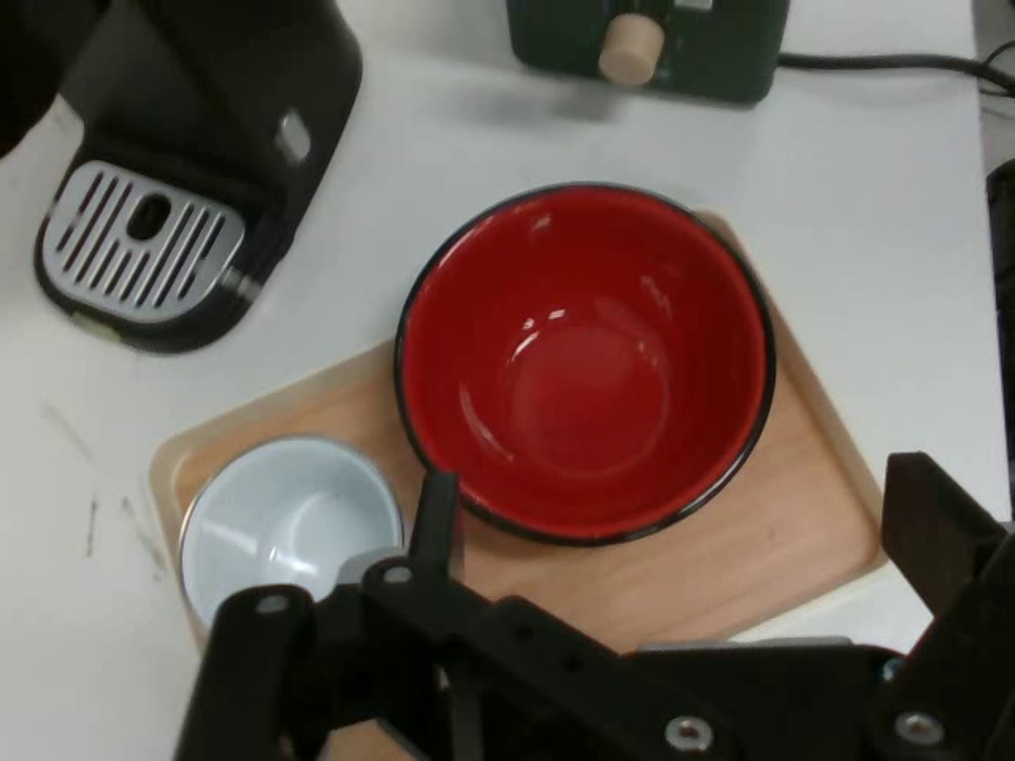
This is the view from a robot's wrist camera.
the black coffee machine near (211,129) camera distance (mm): 430
